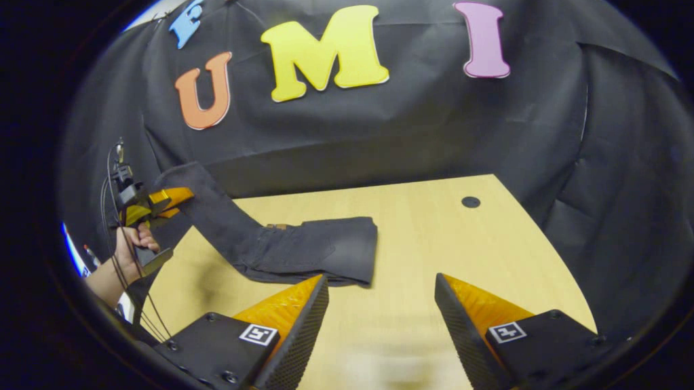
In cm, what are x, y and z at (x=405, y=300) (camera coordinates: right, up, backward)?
(10.2, -22.7, -35.9)

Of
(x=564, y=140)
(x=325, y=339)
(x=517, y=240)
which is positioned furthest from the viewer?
(x=564, y=140)

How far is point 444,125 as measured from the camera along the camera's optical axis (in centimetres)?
59.9

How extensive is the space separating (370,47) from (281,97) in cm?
32.5

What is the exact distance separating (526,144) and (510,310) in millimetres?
796

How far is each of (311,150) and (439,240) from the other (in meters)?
0.508

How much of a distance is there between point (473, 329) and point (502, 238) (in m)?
0.467

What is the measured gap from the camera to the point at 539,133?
52.9cm

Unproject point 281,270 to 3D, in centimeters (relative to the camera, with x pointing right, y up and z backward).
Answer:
(-15.0, -18.8, -44.8)

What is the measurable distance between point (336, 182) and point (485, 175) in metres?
0.547

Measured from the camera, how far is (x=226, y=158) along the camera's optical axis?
78.0 cm

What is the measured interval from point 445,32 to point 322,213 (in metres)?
0.739

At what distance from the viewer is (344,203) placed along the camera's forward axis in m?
0.699

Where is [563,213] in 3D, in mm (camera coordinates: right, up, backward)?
(910, -103, -586)

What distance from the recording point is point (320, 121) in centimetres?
65.0

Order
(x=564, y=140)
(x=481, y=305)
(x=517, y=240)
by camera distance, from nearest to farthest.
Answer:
(x=481, y=305), (x=517, y=240), (x=564, y=140)

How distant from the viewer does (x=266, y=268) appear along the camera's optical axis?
462mm

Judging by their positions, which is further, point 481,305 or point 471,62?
point 471,62

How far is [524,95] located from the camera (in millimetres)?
473

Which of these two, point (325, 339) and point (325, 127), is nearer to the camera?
point (325, 339)

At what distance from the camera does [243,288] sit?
45.0 centimetres

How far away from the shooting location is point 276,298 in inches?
4.54

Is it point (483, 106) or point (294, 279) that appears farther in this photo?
point (483, 106)
